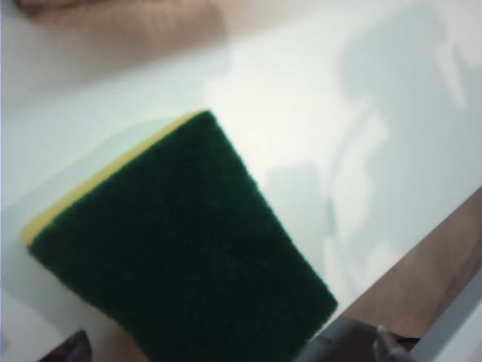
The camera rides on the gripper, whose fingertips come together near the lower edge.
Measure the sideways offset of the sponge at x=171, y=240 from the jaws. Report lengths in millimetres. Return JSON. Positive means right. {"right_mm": -24}
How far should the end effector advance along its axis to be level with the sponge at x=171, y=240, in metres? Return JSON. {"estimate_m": 0.037}
